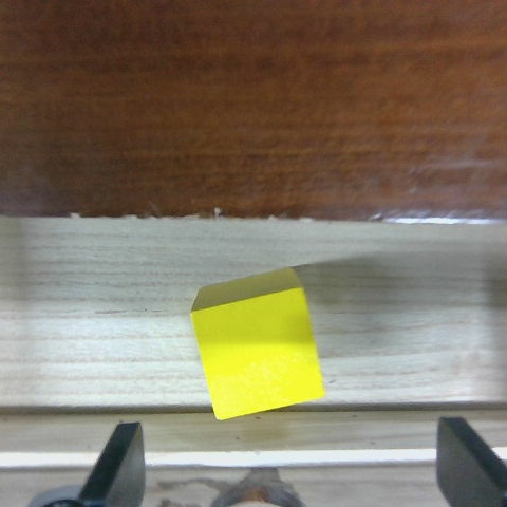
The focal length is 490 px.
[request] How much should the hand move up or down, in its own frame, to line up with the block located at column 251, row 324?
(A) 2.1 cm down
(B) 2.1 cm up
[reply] B
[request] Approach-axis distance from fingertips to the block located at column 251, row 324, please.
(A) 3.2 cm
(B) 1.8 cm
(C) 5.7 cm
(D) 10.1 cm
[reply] C
